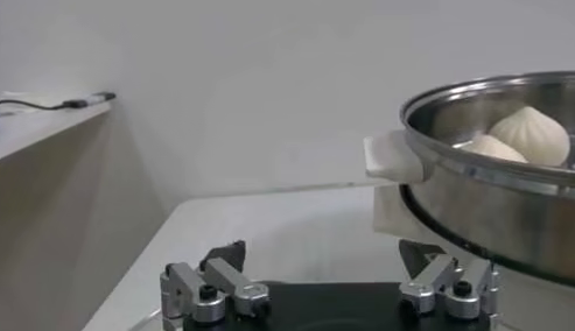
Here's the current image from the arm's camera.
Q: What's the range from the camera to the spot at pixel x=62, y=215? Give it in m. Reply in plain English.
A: Roughly 0.805m.
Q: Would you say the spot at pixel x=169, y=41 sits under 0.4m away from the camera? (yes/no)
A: no
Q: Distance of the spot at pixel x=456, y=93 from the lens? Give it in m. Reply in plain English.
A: 0.416m from the camera.
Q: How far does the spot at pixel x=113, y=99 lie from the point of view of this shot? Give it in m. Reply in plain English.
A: It's 0.704m away.
